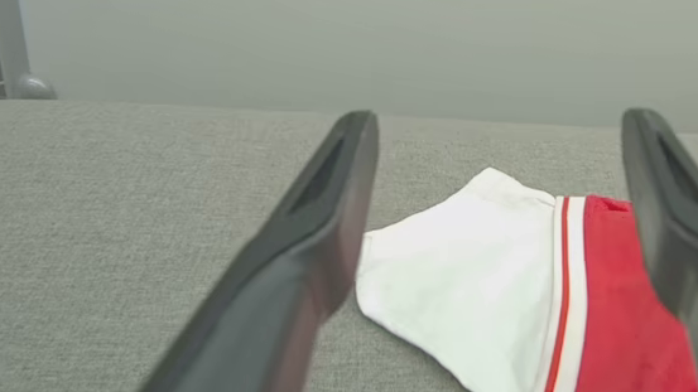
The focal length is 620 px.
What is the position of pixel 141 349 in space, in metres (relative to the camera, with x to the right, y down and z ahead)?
(-0.083, 0.061, 0.286)

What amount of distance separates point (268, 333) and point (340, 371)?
20.9cm

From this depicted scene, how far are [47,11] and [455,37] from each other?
42.4 cm

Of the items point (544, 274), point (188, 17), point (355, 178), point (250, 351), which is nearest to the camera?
point (250, 351)

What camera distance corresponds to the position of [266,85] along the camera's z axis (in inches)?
28.08

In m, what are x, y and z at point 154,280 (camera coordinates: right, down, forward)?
(-0.088, 0.037, 0.316)

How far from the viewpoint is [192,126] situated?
438 millimetres

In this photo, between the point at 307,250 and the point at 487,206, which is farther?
the point at 487,206

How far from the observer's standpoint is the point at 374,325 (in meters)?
0.294

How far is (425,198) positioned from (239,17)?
0.384 metres

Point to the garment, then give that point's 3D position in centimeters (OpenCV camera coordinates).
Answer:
[625,388], at (11.1, 7.9, 24.8)

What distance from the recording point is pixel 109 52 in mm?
699

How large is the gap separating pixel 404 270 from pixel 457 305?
0.033 meters

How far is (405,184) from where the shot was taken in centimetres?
38.2

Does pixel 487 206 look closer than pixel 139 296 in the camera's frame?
No

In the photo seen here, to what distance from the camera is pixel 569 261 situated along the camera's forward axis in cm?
31.5

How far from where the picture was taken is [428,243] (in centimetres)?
33.5

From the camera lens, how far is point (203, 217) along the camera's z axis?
35.1 centimetres
